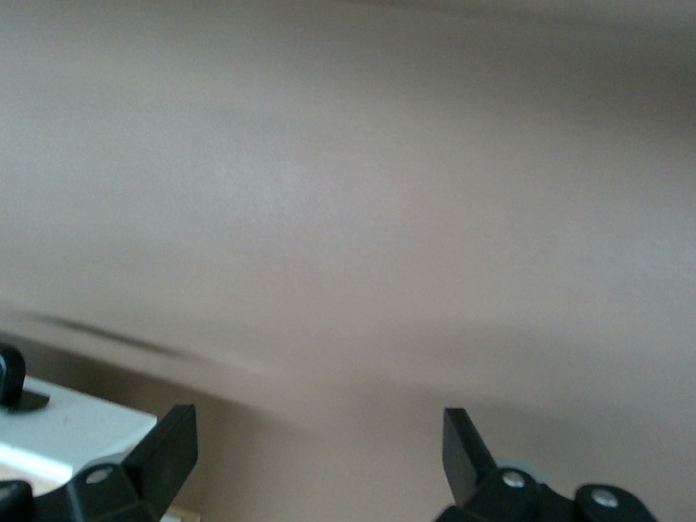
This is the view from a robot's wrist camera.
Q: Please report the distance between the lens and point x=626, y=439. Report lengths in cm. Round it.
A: 36 cm or so.
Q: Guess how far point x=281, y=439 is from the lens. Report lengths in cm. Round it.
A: About 40 cm from the camera.
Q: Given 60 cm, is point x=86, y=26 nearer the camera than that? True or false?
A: True
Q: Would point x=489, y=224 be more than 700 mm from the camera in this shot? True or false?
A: False
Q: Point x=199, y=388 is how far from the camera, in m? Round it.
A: I'd estimate 0.41 m.
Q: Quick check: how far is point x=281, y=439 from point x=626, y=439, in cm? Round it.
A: ~31 cm
